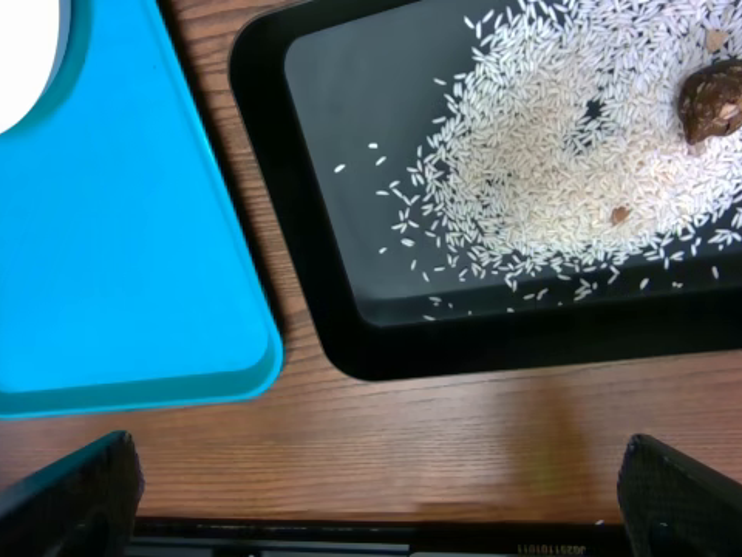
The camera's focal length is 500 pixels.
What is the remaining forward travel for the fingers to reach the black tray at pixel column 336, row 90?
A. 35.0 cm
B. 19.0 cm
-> B. 19.0 cm
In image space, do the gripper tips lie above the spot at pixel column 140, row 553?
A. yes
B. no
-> A. yes
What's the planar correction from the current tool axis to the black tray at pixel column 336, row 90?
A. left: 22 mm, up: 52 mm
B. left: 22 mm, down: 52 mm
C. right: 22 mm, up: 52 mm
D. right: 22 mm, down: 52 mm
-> A. left: 22 mm, up: 52 mm
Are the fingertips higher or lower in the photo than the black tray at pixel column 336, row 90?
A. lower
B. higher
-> A. lower
